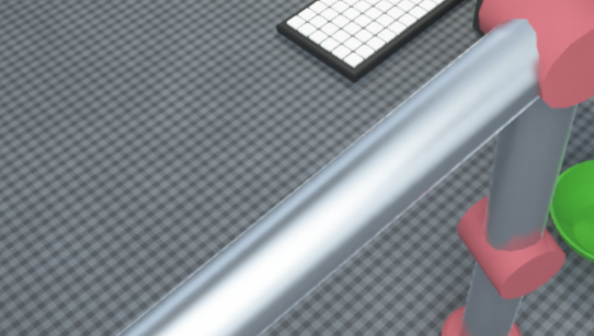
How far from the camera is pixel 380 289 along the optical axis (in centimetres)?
73.3

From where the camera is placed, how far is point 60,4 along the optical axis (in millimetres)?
1018

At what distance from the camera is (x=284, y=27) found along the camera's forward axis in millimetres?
950

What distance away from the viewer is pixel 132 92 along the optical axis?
91.3 centimetres

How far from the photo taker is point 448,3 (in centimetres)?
96.5

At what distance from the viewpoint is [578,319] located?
27.67 inches

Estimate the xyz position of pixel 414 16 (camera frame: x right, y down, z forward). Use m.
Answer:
(0.143, -0.184, 0.950)

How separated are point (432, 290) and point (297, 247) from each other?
0.42 meters

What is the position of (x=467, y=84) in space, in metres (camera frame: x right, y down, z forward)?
(0.079, -0.038, 0.359)

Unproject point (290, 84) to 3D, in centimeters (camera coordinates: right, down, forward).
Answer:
(-0.7, -9.6, 90.9)

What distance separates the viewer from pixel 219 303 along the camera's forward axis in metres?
0.33

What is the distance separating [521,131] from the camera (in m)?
0.42

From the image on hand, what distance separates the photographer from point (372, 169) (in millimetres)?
348
